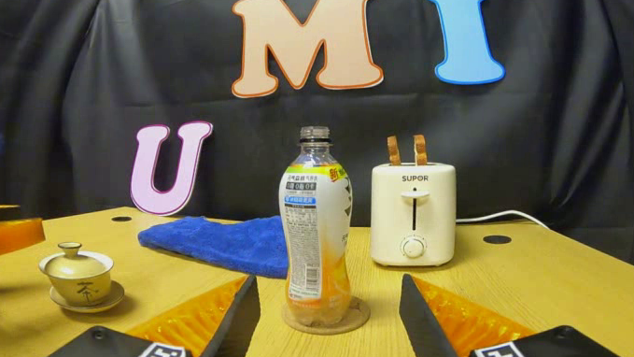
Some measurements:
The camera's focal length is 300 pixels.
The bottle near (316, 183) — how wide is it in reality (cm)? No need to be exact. 5 centimeters.
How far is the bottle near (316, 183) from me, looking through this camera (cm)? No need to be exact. 23 centimeters.
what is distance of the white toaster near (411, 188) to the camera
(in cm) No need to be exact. 39 centimeters.
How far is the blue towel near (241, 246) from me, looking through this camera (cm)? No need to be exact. 44 centimeters.
